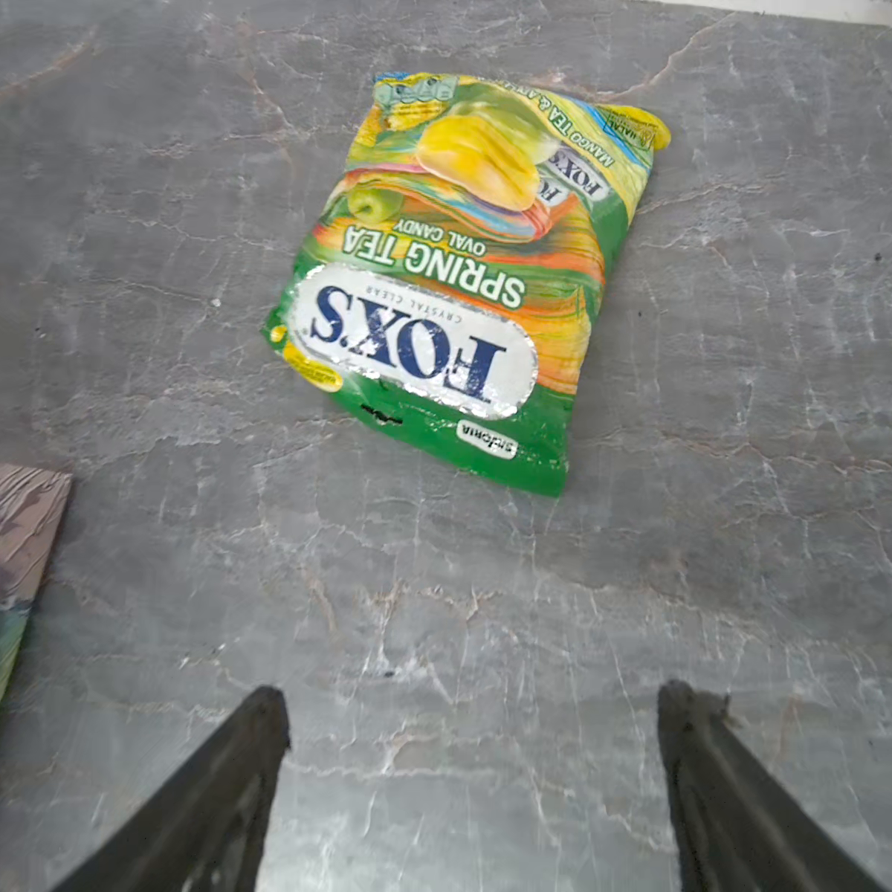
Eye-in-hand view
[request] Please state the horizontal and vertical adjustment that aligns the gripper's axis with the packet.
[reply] It needs 0.7 cm left and 4.4 cm up.
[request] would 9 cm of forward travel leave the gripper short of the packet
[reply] yes
